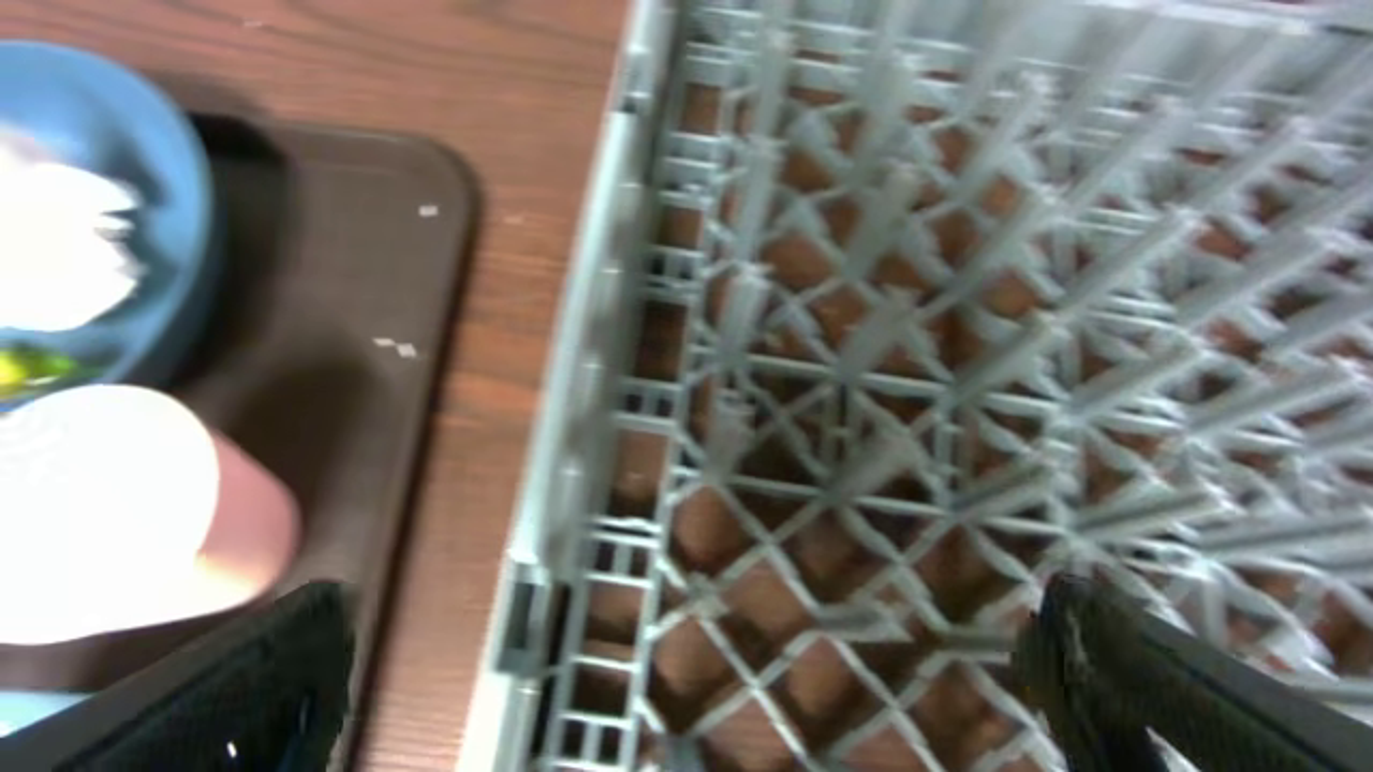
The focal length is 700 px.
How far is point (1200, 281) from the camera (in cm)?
33.7
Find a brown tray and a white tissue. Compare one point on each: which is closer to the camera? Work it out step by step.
Brown tray: at (346, 202), depth: about 34.2 cm
White tissue: at (69, 269), depth: about 28.9 cm
Depths: 28.9 < 34.2
Answer: white tissue
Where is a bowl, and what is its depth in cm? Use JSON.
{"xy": [78, 104], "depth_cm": 31.7}
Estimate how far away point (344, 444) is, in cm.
30.2
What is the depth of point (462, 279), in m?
0.334
